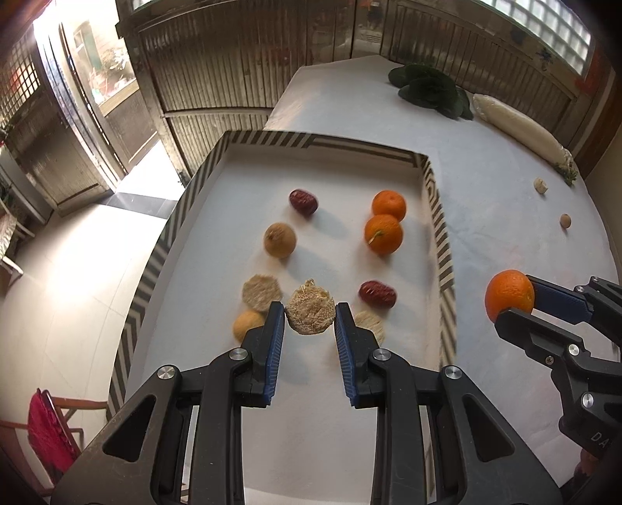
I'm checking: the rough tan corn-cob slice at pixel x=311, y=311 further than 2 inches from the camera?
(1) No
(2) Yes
(2)

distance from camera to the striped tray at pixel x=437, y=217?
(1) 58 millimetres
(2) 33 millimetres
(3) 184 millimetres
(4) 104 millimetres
(3)

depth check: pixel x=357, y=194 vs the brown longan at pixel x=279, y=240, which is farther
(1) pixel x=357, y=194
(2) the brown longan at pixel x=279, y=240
(1)

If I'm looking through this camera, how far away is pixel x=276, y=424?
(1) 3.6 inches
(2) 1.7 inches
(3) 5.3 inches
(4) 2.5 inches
(3)

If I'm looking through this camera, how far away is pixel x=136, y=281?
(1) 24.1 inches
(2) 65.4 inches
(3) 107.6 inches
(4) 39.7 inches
(4)

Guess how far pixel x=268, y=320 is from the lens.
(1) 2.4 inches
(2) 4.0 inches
(2)

